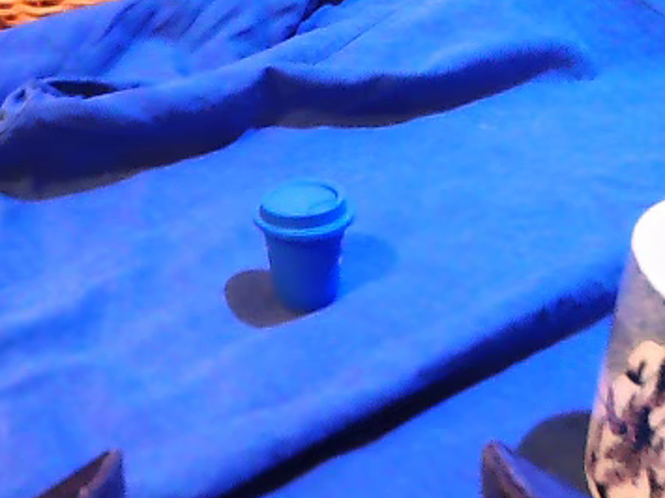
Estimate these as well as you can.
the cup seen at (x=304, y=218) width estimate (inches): 1.1
